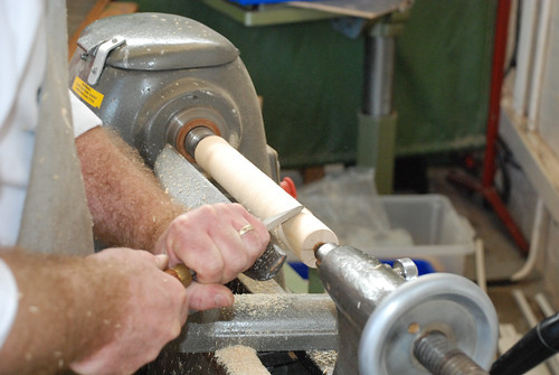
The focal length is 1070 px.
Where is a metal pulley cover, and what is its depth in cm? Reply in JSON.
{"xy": [159, 43], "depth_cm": 135.2}
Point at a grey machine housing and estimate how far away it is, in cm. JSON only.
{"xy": [168, 85], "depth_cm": 134.5}
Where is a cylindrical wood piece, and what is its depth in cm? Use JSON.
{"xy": [262, 196], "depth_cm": 120.0}
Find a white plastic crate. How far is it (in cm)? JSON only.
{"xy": [427, 232], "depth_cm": 241.0}
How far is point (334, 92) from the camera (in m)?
2.585
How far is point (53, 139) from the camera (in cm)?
105.4
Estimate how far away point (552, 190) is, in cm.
216.0
